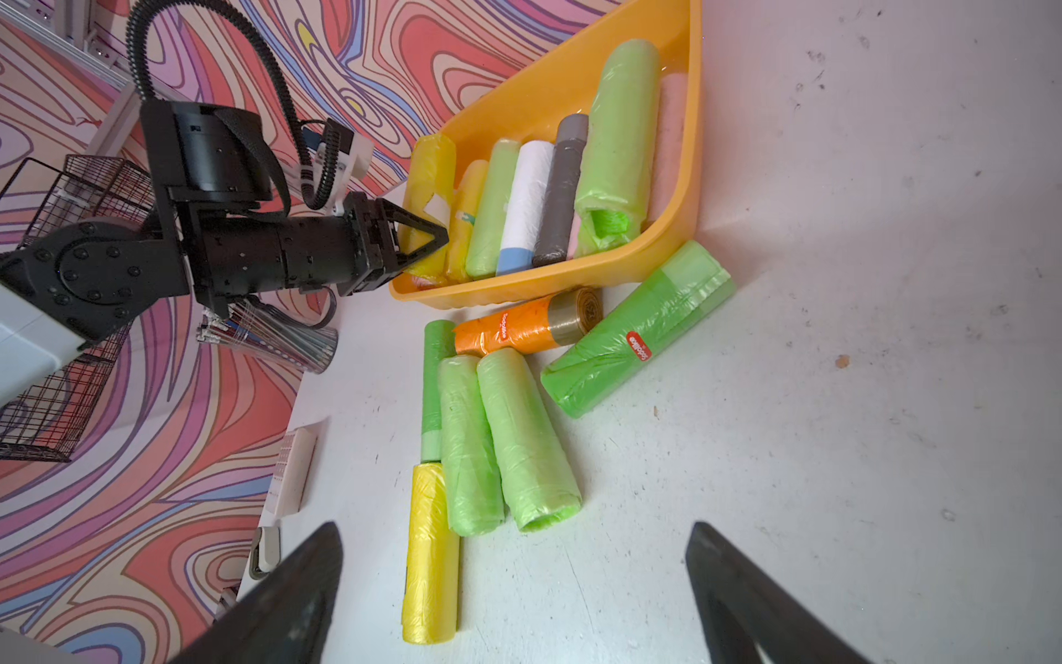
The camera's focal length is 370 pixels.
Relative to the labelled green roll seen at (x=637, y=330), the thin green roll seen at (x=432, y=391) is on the left in the image.
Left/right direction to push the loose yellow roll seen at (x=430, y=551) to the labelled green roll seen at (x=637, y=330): right.
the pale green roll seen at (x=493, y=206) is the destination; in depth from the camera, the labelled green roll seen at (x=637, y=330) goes farther
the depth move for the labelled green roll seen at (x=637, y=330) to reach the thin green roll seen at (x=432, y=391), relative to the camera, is farther
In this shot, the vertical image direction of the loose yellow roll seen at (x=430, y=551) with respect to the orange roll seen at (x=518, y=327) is down.
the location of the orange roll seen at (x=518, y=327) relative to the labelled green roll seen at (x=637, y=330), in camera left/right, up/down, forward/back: 3 in left, 0 in up and 3 in forward
